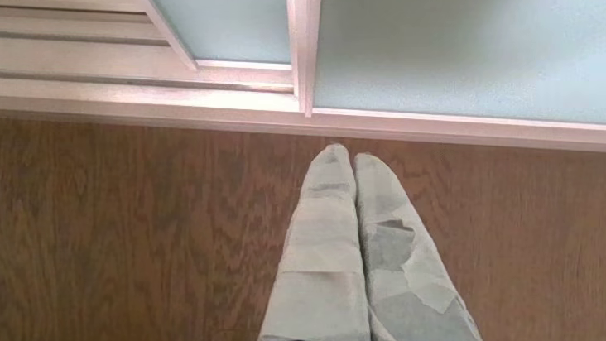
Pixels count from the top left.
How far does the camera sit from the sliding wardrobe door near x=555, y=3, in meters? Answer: It's 0.299 m away.
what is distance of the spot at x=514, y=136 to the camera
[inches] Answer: About 23.7 in from the camera.
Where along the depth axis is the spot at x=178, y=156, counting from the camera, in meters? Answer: That's 0.593 m.
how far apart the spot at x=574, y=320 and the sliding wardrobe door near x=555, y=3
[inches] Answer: That's roughly 16.8 in.
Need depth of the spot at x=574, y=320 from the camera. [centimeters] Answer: Around 59.1 cm.
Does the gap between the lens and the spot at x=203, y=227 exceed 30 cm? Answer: yes
